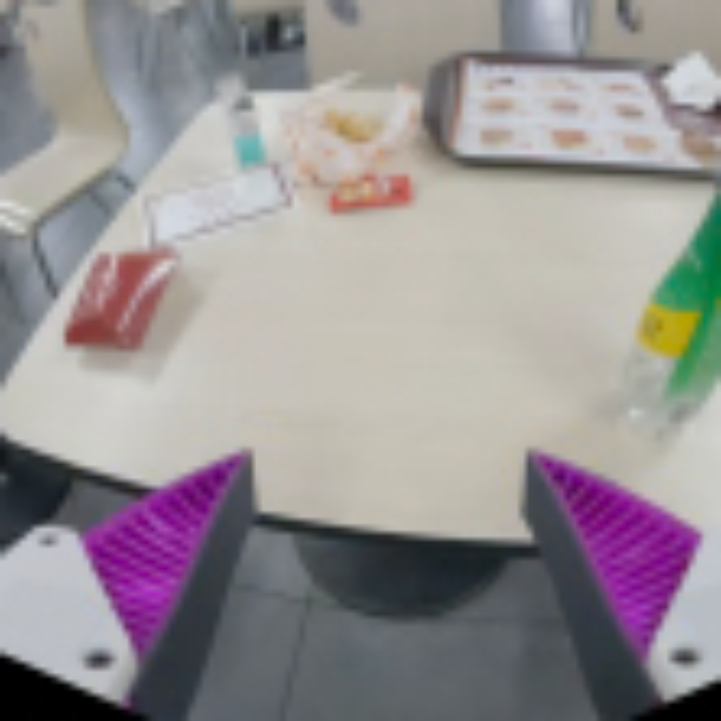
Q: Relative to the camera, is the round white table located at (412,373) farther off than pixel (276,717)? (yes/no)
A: No
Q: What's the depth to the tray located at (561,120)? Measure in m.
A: 0.60 m
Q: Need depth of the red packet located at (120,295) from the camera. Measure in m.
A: 0.45 m
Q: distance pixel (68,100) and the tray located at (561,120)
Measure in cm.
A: 131 cm
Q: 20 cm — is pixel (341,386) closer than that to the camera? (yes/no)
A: No
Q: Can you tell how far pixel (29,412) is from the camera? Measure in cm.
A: 43 cm
